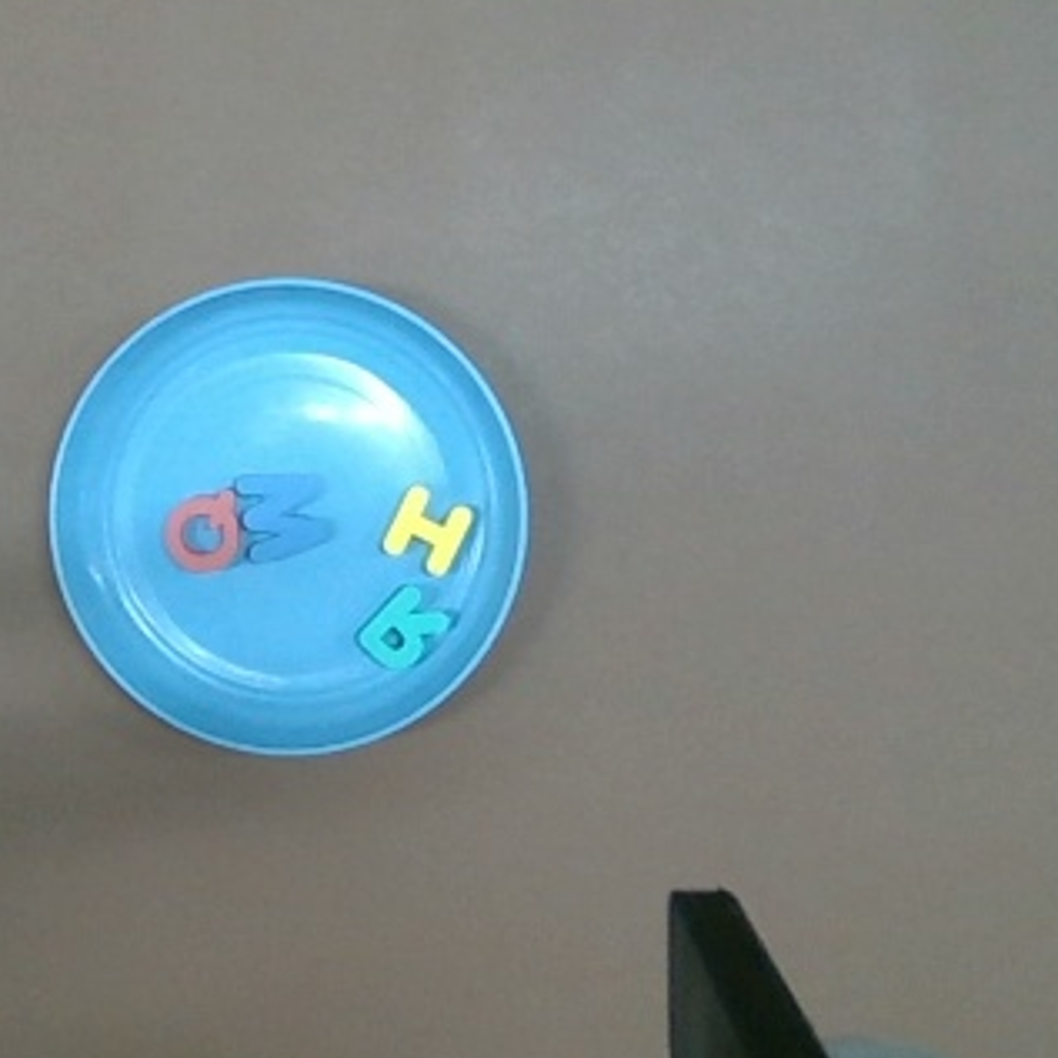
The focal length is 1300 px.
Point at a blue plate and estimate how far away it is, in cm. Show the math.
Location: (285, 478)
Edges: (51, 517), (525, 517)
Span in the image = 525 - 51 = 474 px
Physical span ≈ 19.7 cm
Distance = focal length × physical span / span in the image = 1300 × 19.7 / 474 = 54.0 cm
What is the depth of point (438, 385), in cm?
54.1
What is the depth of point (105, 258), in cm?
55.4
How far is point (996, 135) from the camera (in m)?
0.542
